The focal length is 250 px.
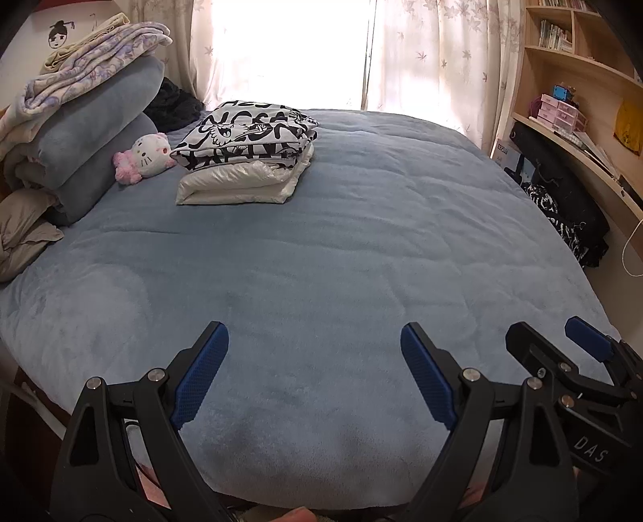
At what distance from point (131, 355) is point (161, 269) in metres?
0.197

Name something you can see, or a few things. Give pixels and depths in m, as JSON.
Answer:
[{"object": "folded black-and-white patterned garment", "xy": [248, 135], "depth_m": 0.554}, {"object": "blue bed", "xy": [341, 261], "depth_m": 0.452}, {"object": "pink-and-white plush toy", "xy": [142, 159], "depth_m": 0.679}, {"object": "folded white garment", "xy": [240, 183], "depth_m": 0.553}]

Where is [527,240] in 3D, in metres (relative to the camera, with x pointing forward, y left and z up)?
(0.520, -0.602, 0.049)

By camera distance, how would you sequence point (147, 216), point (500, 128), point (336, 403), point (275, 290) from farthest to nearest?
point (500, 128) > point (147, 216) > point (275, 290) > point (336, 403)

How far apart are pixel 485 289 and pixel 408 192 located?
34.9 centimetres

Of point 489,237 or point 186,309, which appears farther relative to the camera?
point 489,237

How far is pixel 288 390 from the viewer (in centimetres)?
28.8

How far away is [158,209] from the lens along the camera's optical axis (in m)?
0.592

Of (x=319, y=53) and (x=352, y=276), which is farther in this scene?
(x=319, y=53)

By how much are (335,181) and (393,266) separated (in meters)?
0.319

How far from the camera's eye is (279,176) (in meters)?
0.553

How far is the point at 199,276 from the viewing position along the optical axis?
424mm

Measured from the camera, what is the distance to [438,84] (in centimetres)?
117.4

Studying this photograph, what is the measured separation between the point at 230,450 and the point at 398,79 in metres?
1.810

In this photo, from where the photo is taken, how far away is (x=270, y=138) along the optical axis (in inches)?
21.33

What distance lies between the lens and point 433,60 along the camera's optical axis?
1.073 meters

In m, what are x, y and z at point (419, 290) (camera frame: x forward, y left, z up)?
(0.405, -0.179, -0.058)

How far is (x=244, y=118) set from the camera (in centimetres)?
61.2
